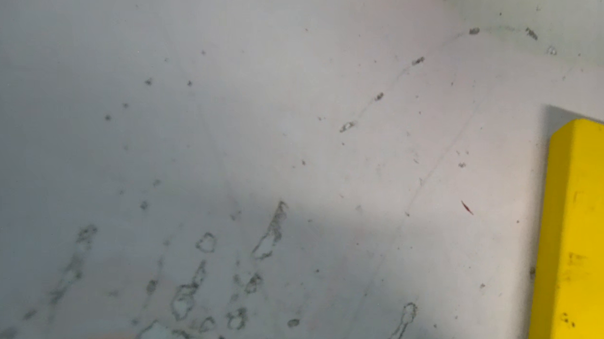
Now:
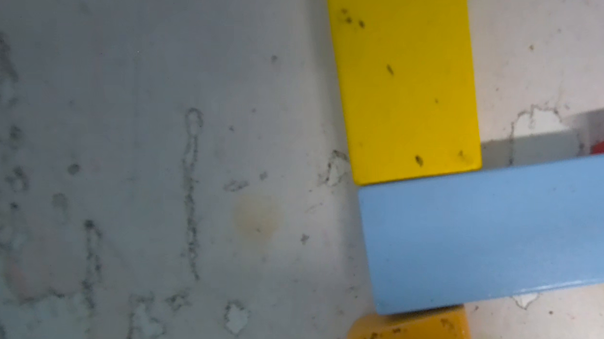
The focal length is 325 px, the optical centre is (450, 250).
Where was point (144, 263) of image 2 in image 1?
out of view
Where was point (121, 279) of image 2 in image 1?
out of view
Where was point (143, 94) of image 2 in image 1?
[380, 282]
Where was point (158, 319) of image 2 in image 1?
out of view
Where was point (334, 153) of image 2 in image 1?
out of view
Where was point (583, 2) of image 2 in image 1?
out of view
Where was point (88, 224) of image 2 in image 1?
out of view
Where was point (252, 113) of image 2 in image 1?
[455, 319]
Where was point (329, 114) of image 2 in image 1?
[507, 334]
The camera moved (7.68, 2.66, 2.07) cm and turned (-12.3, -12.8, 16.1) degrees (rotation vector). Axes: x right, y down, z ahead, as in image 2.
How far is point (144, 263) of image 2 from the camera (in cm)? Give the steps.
Same point in image 1: out of view, so can't triangulate
Estimated depth ≈ 8.6 cm
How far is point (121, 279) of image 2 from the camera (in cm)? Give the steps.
Same point in image 1: out of view, so can't triangulate
Estimated depth ≈ 8.6 cm
